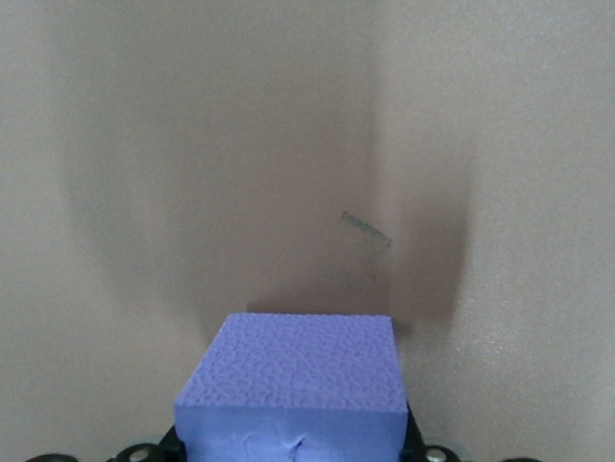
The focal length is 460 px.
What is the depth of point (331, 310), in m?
0.173
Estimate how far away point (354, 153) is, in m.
0.157
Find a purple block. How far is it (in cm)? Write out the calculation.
Position in the image: (291, 410)
Edge pixels: (176, 424), (405, 424)
Size in pixels = 405 - 176 = 229 px
Actual size ≈ 5.8 cm
Distance from the camera = focal length × actual size / size in pixels = 460 × 5.8 / 229 = 11.7 cm
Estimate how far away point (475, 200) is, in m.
0.155
